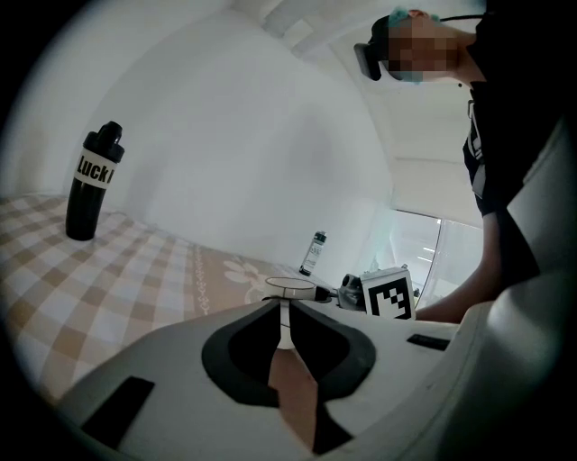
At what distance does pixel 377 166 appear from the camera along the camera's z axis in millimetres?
1264

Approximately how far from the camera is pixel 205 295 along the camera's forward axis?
0.704ft

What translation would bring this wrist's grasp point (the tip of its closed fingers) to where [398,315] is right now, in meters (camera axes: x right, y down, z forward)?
(0.122, 0.048, 0.008)

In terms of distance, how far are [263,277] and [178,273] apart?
0.854ft

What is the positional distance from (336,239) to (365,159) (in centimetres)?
79.5

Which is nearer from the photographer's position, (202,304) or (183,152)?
(202,304)

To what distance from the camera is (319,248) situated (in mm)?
731

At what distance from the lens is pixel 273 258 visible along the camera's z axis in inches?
26.92

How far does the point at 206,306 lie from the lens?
18.9cm

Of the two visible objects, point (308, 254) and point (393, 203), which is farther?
point (393, 203)

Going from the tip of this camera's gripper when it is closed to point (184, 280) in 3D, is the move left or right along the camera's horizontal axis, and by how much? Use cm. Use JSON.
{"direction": "left", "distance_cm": 21.2}

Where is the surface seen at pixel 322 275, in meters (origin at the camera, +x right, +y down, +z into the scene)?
(0.269, 0.364, 1.026)

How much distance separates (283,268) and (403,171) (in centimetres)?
263.9

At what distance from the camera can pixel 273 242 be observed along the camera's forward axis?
2.165 feet

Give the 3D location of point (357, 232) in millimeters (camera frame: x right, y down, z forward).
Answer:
(680, 26, 1250)

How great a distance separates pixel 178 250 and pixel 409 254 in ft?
11.990

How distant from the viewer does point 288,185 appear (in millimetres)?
636

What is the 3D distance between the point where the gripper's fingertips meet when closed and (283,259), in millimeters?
627

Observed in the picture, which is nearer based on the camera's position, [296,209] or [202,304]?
[202,304]

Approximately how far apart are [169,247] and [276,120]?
63.8 cm

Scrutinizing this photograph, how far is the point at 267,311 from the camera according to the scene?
0.270 ft

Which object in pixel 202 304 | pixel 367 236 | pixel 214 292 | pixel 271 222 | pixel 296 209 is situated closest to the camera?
pixel 202 304

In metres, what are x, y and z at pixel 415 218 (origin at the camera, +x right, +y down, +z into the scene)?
(2.339, -0.219, 1.964)

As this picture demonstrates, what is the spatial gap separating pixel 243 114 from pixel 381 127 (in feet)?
5.740

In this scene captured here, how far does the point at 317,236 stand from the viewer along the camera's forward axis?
728mm

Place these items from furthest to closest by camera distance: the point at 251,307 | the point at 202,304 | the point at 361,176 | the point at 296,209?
the point at 361,176 → the point at 296,209 → the point at 202,304 → the point at 251,307

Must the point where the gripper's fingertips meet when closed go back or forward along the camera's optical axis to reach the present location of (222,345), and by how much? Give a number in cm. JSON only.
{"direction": "back", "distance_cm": 6.5}
